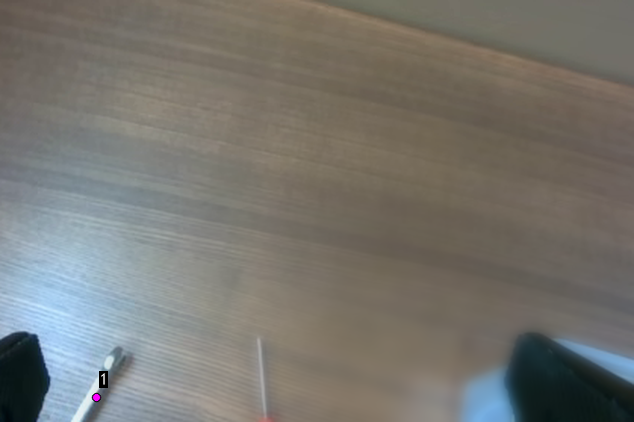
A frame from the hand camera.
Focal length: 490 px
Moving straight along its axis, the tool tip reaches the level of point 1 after 14.7 centimeters.
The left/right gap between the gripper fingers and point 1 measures 11.7 centimeters left.
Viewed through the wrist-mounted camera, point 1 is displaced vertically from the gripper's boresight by 18.5 centimeters down.
